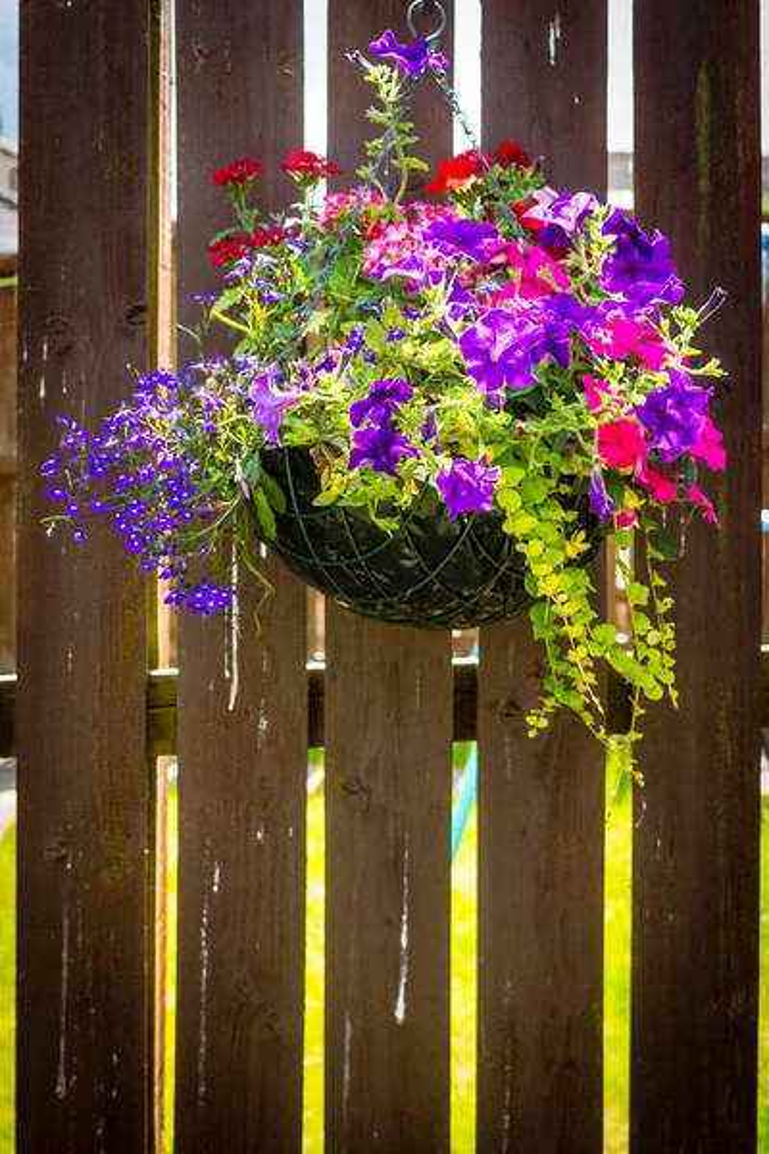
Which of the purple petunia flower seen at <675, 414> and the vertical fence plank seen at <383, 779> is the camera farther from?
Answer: the vertical fence plank
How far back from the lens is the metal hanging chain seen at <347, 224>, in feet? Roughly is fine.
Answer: approximately 5 feet
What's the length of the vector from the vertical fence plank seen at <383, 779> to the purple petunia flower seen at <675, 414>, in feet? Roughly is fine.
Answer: approximately 2 feet
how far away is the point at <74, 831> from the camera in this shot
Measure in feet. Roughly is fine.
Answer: approximately 6 feet
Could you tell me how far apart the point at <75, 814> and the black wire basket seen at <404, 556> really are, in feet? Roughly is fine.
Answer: approximately 2 feet
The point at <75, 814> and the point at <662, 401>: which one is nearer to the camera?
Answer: the point at <662, 401>
